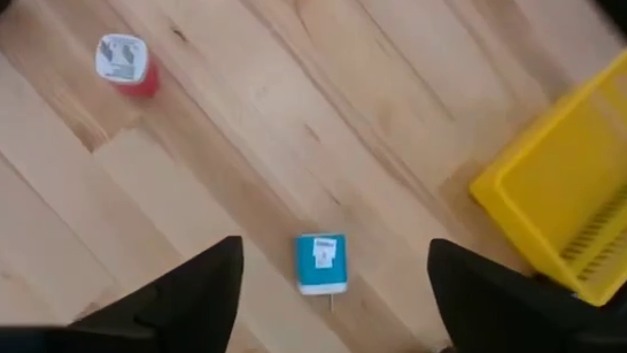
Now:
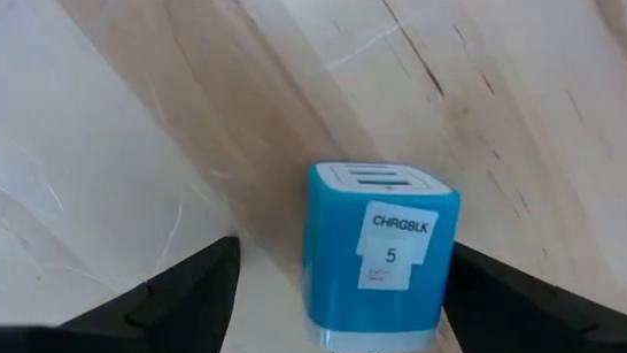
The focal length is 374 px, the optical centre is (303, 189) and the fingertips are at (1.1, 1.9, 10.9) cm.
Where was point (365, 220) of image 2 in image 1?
[314, 244]
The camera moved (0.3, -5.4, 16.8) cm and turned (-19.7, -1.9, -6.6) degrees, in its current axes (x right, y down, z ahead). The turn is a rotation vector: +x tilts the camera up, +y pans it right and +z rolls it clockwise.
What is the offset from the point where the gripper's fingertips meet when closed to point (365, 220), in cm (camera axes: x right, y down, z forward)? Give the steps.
In image 1: (314, 244)
Lens distortion: small
Corrected for the turn = (314, 244) rotated by (19.7, 1.9, 6.6) degrees = (328, 116)
Disparity in y = 116 − 220 = -104 px
Pixels from centre = 116 − 189 = -73 px
Depth = (focal length × move down − pixels from centre × move ahead) / disparity = (374 × (-5.4) − (-73) × 16.8) / (-104) = (-2019.6 − (-1226.4)) / (-104) = -793.2 / (-104) = 7.6 cm
Right of the camera = (x − centre x) × depth / focal length = (365 − 303) × 7.6 / 374 = 1.3 cm
Down from the camera = (y − centre y) × depth / focal length = (220 − 189) × 7.6 / 374 = 0.6 cm
Offset = (right, down, depth) − fingertips = (1.3, 0.6, 7.6) − (1.1, 1.9, 10.9) = (0.2, -1.3, -3.3) cm
Between the fingers? no
